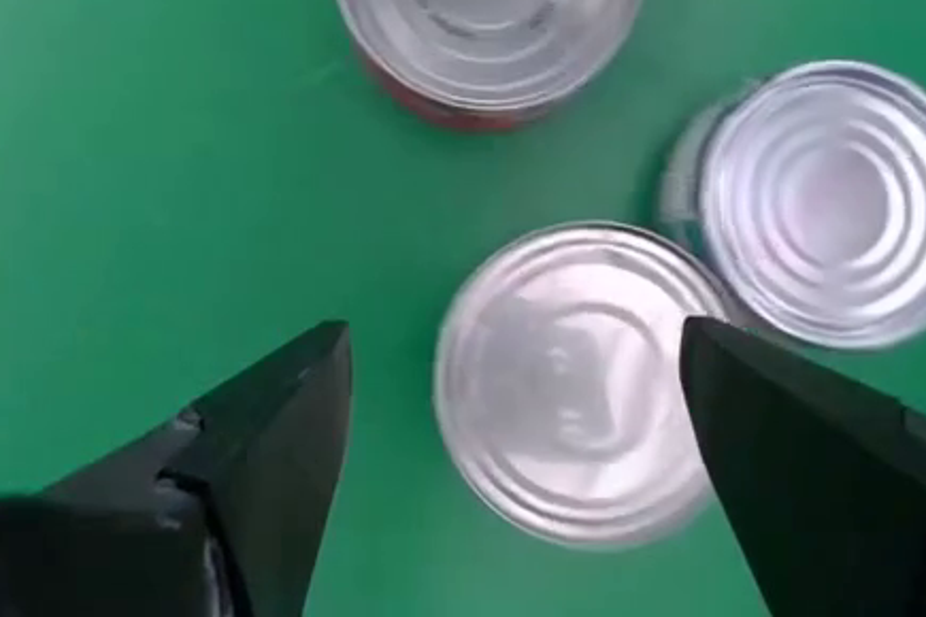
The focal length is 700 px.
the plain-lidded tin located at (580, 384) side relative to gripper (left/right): Right.
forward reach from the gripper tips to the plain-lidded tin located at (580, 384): 6.8 centimeters.
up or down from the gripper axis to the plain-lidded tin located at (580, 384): Down.
